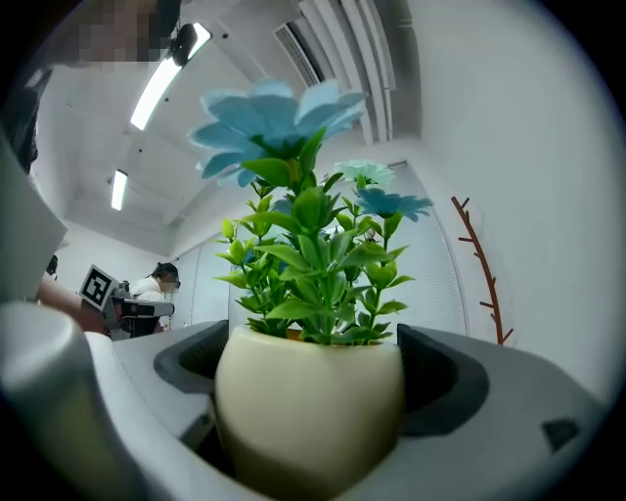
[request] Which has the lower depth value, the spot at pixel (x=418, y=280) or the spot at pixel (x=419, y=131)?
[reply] The spot at pixel (x=418, y=280).
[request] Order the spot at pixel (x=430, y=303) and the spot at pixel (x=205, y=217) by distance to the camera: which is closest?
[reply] The spot at pixel (x=430, y=303).
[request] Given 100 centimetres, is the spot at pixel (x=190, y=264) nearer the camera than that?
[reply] No.
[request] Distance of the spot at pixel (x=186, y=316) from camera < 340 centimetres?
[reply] Yes.
